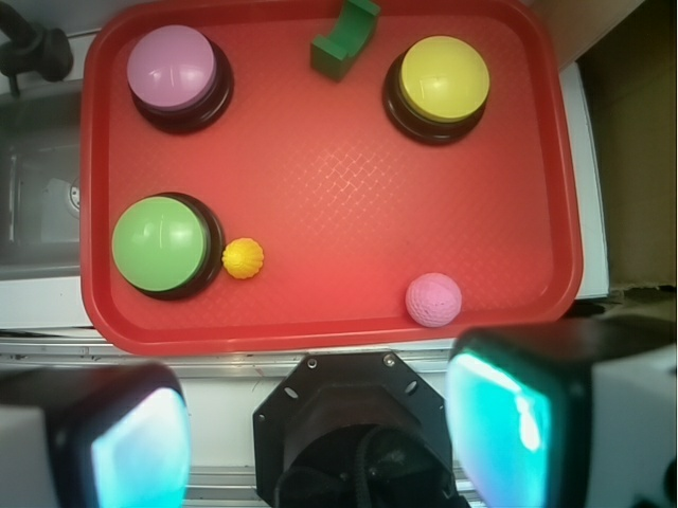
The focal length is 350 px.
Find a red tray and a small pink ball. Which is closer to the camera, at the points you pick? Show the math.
Red tray: at (317, 180), depth ≈ 29.4 cm
Small pink ball: at (433, 298), depth ≈ 26.2 cm
Compare the depths: 26.2 < 29.4
Closer: small pink ball
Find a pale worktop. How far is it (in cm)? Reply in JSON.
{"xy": [228, 425], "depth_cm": 28.8}
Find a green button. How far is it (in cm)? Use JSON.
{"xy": [161, 242], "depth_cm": 25.4}
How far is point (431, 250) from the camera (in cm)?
29.4
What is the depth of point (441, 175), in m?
0.30
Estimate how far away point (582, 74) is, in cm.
31.5
